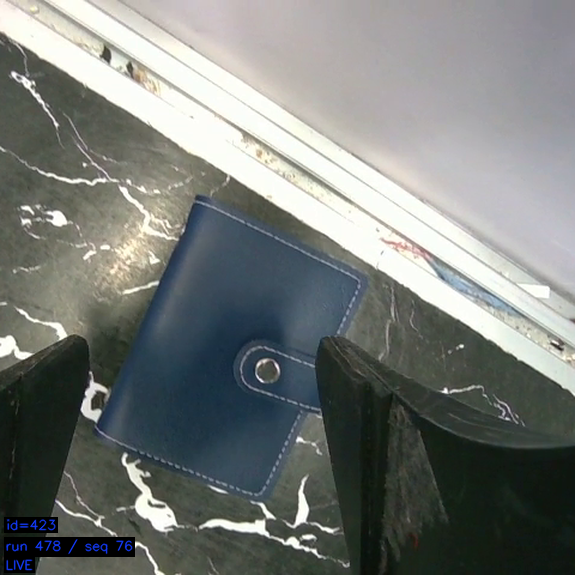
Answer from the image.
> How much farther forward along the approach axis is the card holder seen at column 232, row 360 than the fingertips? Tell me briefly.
About 15 mm along the axis.
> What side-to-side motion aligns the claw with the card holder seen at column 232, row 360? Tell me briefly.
11 mm right, more or less.
